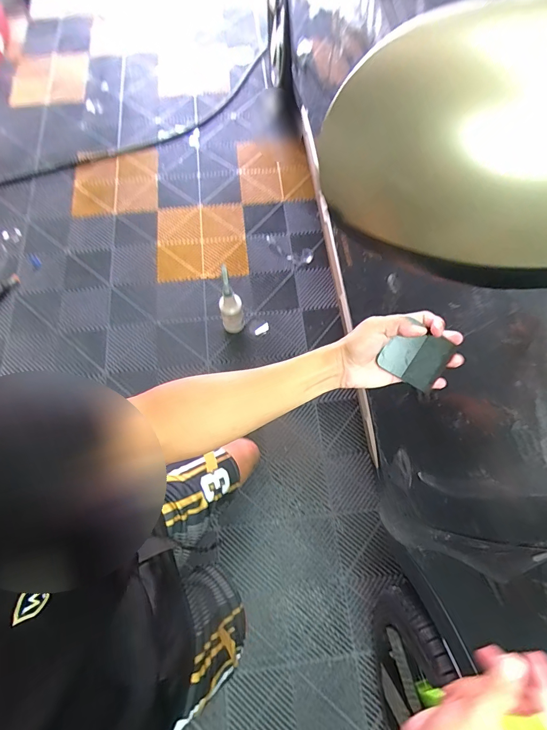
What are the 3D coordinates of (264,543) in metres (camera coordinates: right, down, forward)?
(-0.033, 0.623, 1.243)

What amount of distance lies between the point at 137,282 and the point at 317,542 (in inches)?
54.37

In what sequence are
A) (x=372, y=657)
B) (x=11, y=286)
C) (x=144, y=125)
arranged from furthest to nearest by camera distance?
(x=144, y=125) → (x=11, y=286) → (x=372, y=657)

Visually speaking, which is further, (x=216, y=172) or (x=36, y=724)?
(x=216, y=172)

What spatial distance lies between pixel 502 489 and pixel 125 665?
44.1 centimetres

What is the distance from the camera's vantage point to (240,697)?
3.632ft

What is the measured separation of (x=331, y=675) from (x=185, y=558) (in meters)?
0.92

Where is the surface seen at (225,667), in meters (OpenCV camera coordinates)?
(-0.079, 0.499, 0.587)

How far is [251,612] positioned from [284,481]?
1.396 feet

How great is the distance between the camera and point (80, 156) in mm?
2065

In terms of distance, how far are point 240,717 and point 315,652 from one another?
28.8 centimetres

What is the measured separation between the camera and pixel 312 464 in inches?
52.53

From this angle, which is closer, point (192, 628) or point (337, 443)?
point (192, 628)

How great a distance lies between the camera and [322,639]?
115.7 centimetres

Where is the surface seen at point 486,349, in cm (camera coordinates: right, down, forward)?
(26.5, -1.9, 44.0)

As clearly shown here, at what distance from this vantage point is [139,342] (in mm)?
1580

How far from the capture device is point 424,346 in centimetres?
40.3

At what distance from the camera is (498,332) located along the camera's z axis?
1.395 ft

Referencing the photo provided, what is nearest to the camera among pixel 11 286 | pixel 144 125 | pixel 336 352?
pixel 336 352

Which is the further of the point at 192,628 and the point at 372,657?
the point at 372,657

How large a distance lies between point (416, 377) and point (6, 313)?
1799 mm

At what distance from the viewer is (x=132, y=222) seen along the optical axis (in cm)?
184.1

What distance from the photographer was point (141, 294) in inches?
65.61
